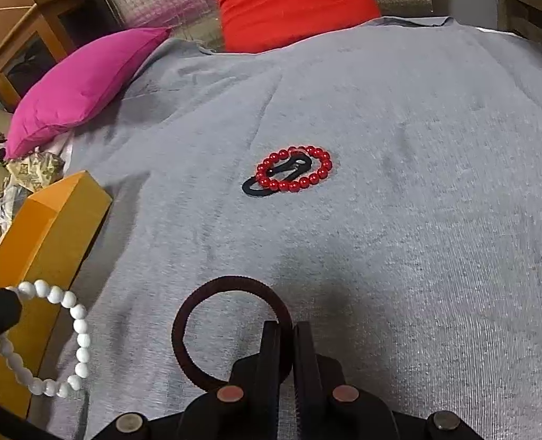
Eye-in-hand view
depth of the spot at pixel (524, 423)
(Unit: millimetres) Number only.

107

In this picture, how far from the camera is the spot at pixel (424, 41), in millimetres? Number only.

433

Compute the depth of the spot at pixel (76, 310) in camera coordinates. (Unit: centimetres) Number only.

16.6

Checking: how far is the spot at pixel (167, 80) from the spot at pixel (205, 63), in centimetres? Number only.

9.7

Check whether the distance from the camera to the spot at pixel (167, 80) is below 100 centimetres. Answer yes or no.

yes

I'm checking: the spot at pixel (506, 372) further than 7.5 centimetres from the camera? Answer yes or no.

yes

